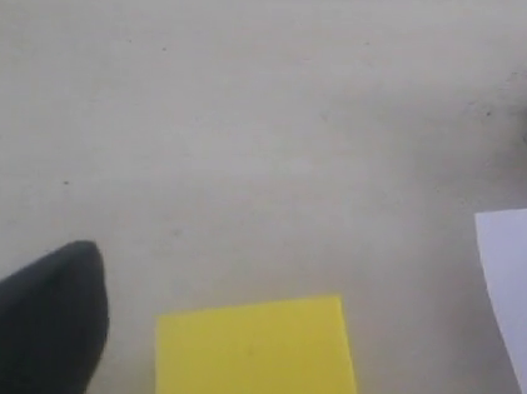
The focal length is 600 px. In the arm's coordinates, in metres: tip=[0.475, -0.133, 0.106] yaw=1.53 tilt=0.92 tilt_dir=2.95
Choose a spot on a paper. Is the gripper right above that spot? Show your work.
Paper: at (258, 393)
Spot straight below the gripper: (283, 376)
Gap right in the image ≈ -0.007 m
Gap up in the image ≈ -0.005 m
Image right, in the arm's axes = (cos(yaw), sin(yaw)) = (cos(1.53), sin(1.53)) = (0.041, 0.999)
Image up, in the arm's axes = (-sin(yaw), cos(yaw)) = (-0.999, 0.041)
Move = gap right × image right + gap up × image up = -0.007 × (0.041, 0.999) + (-0.005) × (-0.999, 0.041) = (0.005, -0.007) m
Target = tip + move = (0.475, -0.133) + (0.005, -0.007) = (0.480, -0.140) m
Distance to move = √(0.005² + (-0.007)²) = 0.009 m
Lined up (within 0.02 m)? 0.009 < 0.02, so yes
